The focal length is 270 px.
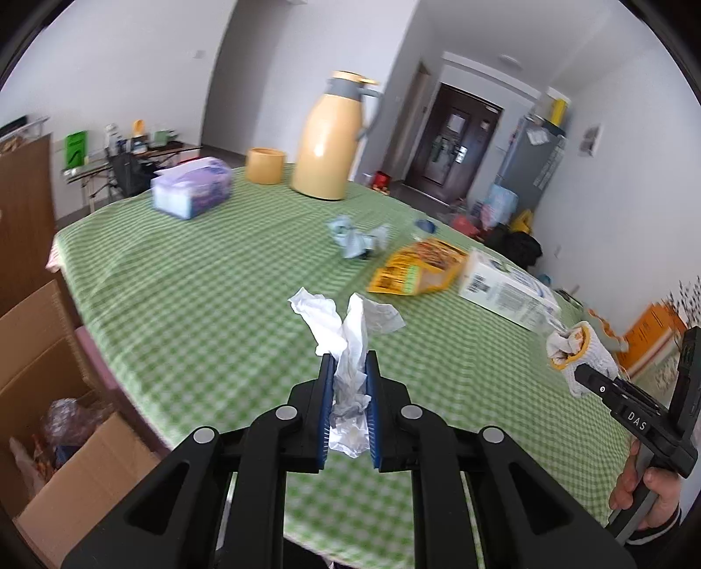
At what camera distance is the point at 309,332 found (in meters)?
0.278

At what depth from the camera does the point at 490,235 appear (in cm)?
196.3

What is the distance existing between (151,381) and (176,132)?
107.48 inches

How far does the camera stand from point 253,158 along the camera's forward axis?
55.6 centimetres

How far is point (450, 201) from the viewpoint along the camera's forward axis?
4474mm

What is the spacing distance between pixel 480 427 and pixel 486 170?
483.9 centimetres

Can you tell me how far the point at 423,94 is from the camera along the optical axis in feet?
10.769

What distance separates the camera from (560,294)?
90.2 centimetres

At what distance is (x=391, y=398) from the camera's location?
0.280ft

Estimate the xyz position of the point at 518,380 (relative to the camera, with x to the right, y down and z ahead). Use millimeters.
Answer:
(238, 121, 307)

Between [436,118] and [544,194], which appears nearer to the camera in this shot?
[544,194]

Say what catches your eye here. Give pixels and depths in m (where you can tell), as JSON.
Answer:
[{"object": "yellow thermos", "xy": [328, 140], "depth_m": 0.517}, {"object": "yellow snack bag", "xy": [416, 267], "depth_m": 0.346}, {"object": "crumpled blue-grey wrapper", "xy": [357, 237], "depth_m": 0.389}, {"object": "green checked table", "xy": [196, 298], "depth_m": 0.265}, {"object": "yellow cup", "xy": [265, 164], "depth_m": 0.563}, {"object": "open cardboard box", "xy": [56, 394]}]

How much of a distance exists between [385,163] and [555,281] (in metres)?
2.959

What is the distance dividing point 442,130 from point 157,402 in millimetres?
5115

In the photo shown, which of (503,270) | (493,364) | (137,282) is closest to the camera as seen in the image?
(137,282)

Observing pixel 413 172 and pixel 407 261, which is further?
pixel 413 172

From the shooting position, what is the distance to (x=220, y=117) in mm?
3045

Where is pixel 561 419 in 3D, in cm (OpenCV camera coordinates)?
(30.9, 18.1, 26.5)
